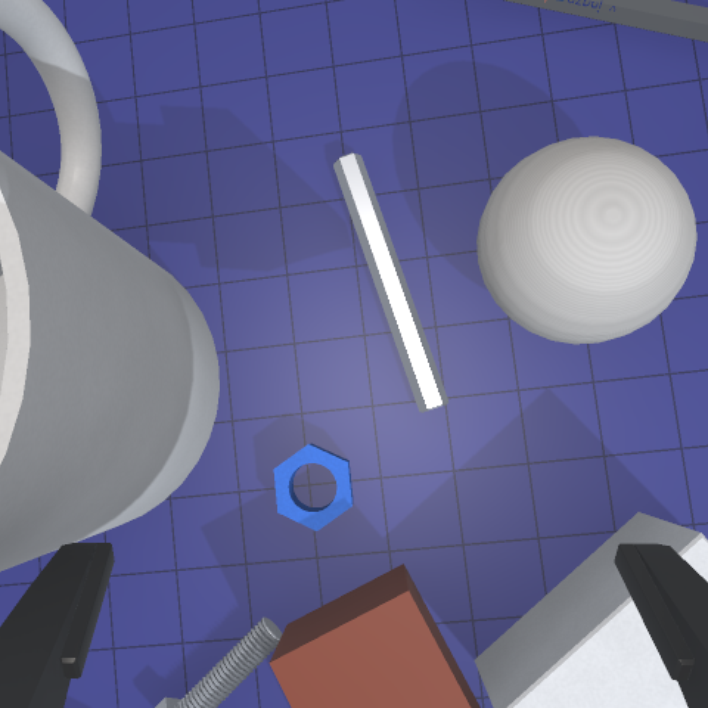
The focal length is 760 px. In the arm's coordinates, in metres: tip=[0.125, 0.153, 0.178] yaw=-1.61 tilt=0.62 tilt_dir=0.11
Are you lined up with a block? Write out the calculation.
Block: at (612, 645)
Spot straight below the gripper: (369, 499)
Error right in the image ≈ 0.050 m
Error up in the image ≈ -0.026 m
Image right, in the arm's axes = (cos(yaw), sin(yaw)) = (cos(-1.61), sin(-1.61)) = (-0.039, -0.999)
Image up, in the arm's axes = (-sin(yaw), cos(yaw)) = (0.999, -0.039)
Move = error right × image right + error up × image up = 0.050 × (-0.039, -0.999) + (-0.026) × (0.999, -0.039) = (-0.028, -0.049) m
Goal = tip + move = (0.125, 0.153) + (-0.028, -0.049) = (0.097, 0.104) m
Distance to move = √((-0.028)² + (-0.049)²) = 0.056 m
Lined up (within 0.02 m)? 0.056 ≥ 0.02, so no
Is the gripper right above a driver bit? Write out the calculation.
Driver bit: at (390, 283)
Spot straight below the gripper: (369, 499)
Error right in the image ≈ 0.007 m
Error up in the image ≈ 0.056 m
Image right, in the arm's axes = (cos(yaw), sin(yaw)) = (cos(-1.61), sin(-1.61)) = (-0.039, -0.999)
Image up, in the arm's axes = (-sin(yaw), cos(yaw)) = (0.999, -0.039)
Move = error right × image right + error up × image up = 0.007 × (-0.039, -0.999) + 0.056 × (0.999, -0.039) = (0.056, -0.009) m
Goal = tip + move = (0.125, 0.153) + (0.056, -0.009) = (0.181, 0.144) m
Distance to move = √(0.056² + (-0.009)²) = 0.057 m
Lined up (within 0.02 m)? 0.057 ≥ 0.02, so no
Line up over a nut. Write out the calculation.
Nut: at (292, 502)
Spot straight below the gripper: (369, 499)
Error right in the image ≈ -0.019 m
Error up in the image ≈ -0.001 m
Image right, in the arm's axes = (cos(yaw), sin(yaw)) = (cos(-1.61), sin(-1.61)) = (-0.039, -0.999)
Image up, in the arm's axes = (-sin(yaw), cos(yaw)) = (0.999, -0.039)
Move = error right × image right + error up × image up = -0.019 × (-0.039, -0.999) + (-0.001) × (0.999, -0.039) = (0.000, 0.019) m
Goal = tip + move = (0.125, 0.153) + (0.000, 0.019) = (0.125, 0.172) m
Distance to move = √(0.000² + 0.019²) = 0.019 m
Lined up before moving (within 0.02 m)? 0.019 < 0.02, so yes
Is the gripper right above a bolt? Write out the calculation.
Bolt: at (230, 668)
Spot straight below the gripper: (369, 499)
Error right in the image ≈ -0.035 m
Error up in the image ≈ -0.042 m
Image right, in the arm's axes = (cos(yaw), sin(yaw)) = (cos(-1.61), sin(-1.61)) = (-0.039, -0.999)
Image up, in the arm's axes = (-sin(yaw), cos(yaw)) = (0.999, -0.039)
Move = error right × image right + error up × image up = -0.035 × (-0.039, -0.999) + (-0.042) × (0.999, -0.039) = (-0.041, 0.037) m
Goal = tip + move = (0.125, 0.153) + (-0.041, 0.037) = (0.084, 0.190) m
Distance to move = √((-0.041)² + 0.037²) = 0.055 m
Lined up (within 0.02 m)? 0.055 ≥ 0.02, so no
